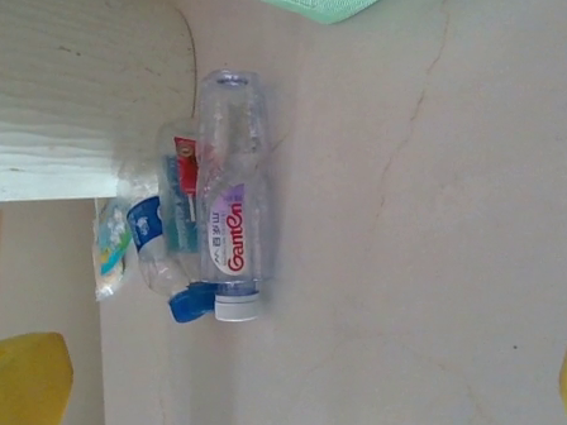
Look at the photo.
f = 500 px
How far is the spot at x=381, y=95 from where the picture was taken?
Approximately 0.300 m.
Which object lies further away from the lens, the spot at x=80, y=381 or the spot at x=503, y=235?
That would be the spot at x=80, y=381.
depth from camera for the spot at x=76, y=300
0.767 m from the camera.
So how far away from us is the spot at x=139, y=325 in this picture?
0.606 m.
